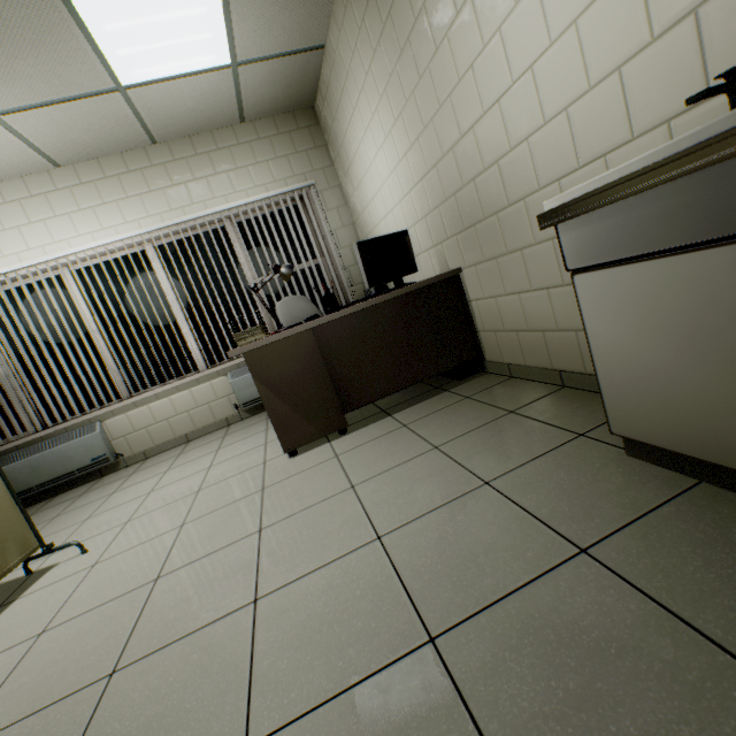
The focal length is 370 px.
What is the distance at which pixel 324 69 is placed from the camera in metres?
3.80

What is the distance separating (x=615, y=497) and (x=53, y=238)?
17.7 ft

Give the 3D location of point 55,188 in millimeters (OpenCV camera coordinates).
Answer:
(-3361, -1937, 3961)

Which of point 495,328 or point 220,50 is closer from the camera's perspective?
point 495,328

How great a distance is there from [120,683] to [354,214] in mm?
4584

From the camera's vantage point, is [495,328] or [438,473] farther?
[495,328]

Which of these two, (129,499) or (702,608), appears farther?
(129,499)

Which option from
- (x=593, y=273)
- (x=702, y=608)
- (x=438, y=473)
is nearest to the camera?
(x=702, y=608)

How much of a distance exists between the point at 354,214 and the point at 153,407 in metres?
3.40

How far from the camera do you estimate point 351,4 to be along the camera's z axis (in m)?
2.85

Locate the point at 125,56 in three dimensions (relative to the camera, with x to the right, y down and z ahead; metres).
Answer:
(-1.91, -2.45, 2.90)

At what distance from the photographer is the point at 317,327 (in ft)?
8.75

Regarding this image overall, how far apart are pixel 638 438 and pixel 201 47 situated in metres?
4.14

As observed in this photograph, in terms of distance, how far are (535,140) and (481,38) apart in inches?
23.9

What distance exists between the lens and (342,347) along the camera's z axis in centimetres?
272

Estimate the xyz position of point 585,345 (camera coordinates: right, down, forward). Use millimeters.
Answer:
(1157, -119, 1953)

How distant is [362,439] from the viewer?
253 centimetres

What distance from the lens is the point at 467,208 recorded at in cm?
246

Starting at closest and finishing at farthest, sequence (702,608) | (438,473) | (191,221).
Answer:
1. (702,608)
2. (438,473)
3. (191,221)

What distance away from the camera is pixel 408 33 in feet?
7.68

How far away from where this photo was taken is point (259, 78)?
3.69 meters

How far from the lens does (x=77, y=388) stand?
413 centimetres

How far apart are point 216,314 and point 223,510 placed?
9.01 ft
